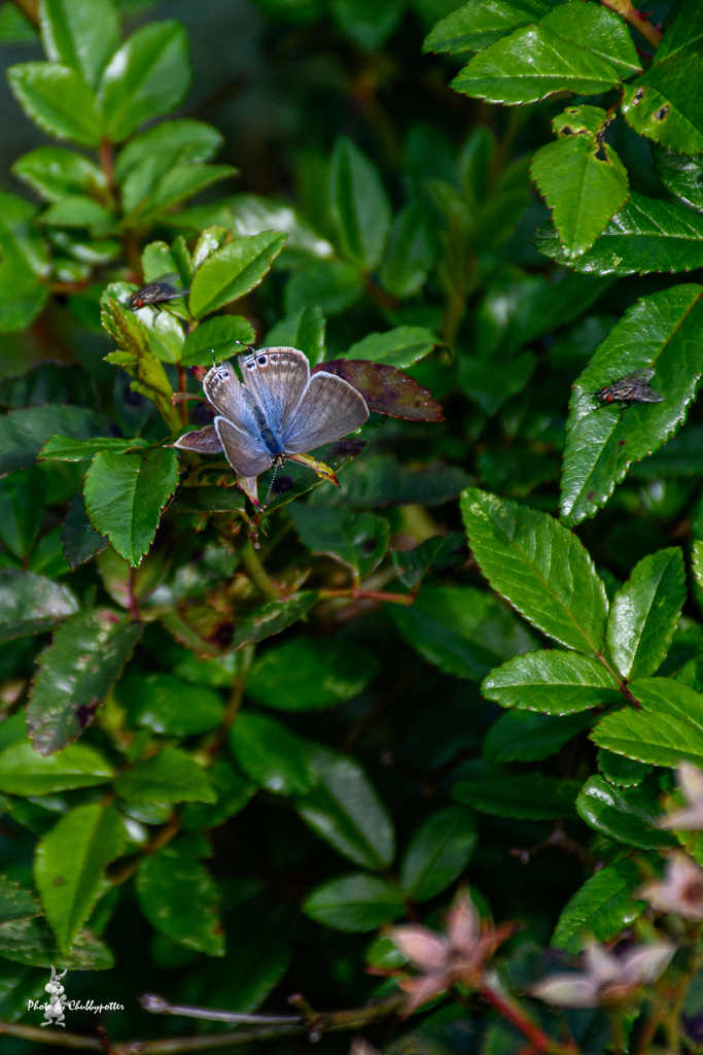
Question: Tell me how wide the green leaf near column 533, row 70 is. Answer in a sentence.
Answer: Measured across, the green leaf near column 533, row 70 comes to 1.2 centimeters.

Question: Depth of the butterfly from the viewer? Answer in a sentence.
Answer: The butterfly lies at roughly 19.4 centimeters from the camera.

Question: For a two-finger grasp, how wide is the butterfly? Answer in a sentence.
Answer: The real width of the butterfly is roughly 2.3 centimeters.

